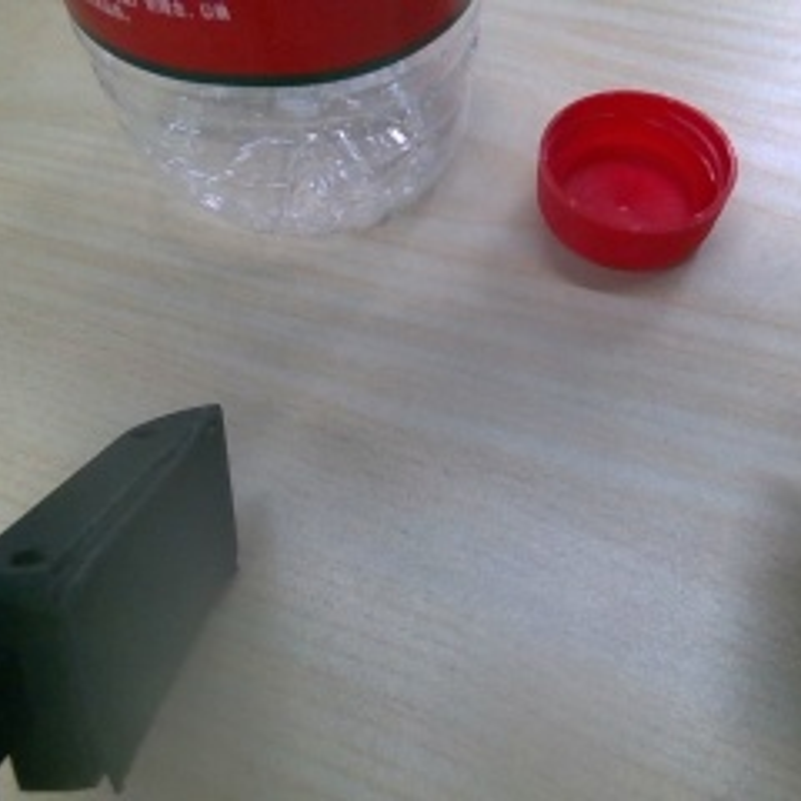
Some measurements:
**Test: the cap width greater than 20 mm?
Options: No | Yes**
Yes

**The bottle or the cap: which one is nearer the camera?
Options: the cap | the bottle**
the bottle

